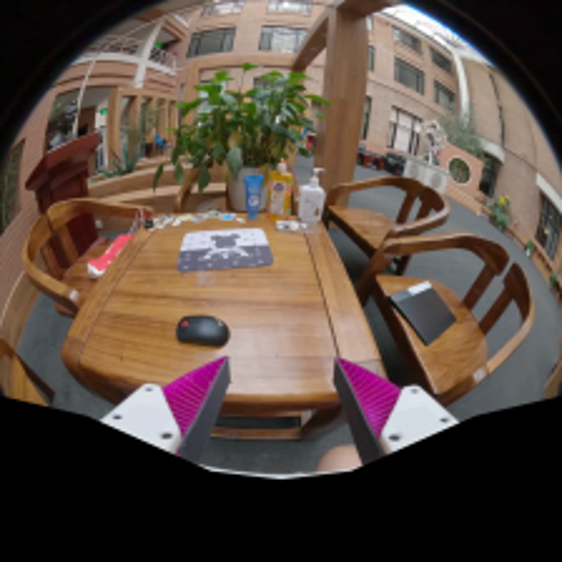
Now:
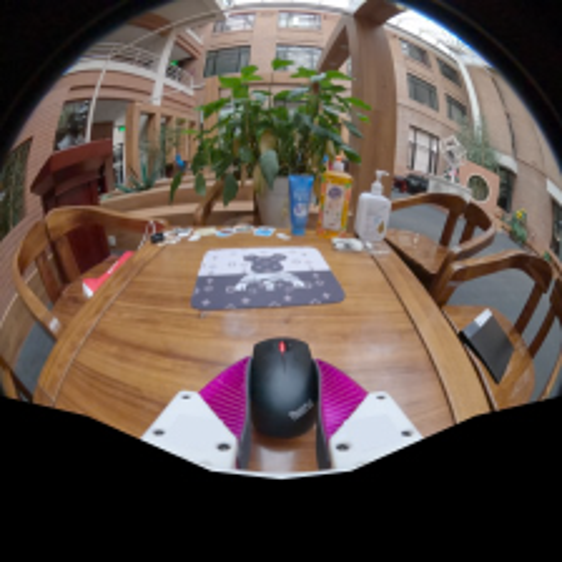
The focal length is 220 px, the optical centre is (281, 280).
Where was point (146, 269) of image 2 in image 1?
[144, 248]
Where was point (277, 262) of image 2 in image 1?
[233, 239]
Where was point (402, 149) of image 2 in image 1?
[383, 128]
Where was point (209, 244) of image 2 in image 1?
[187, 228]
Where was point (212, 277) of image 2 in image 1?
[189, 251]
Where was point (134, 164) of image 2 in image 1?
[115, 147]
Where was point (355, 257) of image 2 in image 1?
[290, 235]
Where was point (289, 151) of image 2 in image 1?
[253, 146]
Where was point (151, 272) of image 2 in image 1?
[147, 249]
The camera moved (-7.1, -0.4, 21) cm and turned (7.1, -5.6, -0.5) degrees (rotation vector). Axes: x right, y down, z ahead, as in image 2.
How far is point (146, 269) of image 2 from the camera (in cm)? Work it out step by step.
Same point in image 1: (144, 248)
Lens distortion: too large to triangulate
Depth ≈ 41.1 cm
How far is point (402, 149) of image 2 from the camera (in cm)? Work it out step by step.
Same point in image 1: (383, 128)
Lens distortion: too large to triangulate
Depth ≈ 550.2 cm
